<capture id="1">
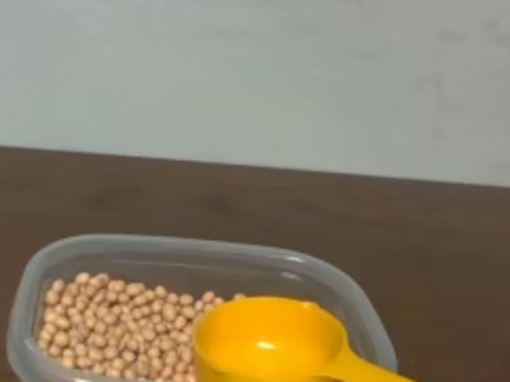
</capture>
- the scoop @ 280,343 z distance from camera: 32 cm
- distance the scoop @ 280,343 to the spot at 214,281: 5 cm
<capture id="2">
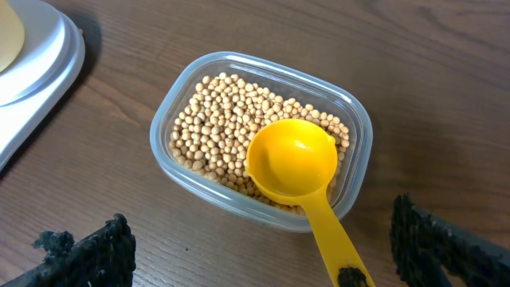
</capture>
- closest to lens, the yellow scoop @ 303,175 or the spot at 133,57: the yellow scoop @ 303,175
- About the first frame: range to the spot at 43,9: 55 cm
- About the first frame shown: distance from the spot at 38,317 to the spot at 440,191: 46 cm
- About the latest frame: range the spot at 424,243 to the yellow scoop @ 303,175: 13 cm
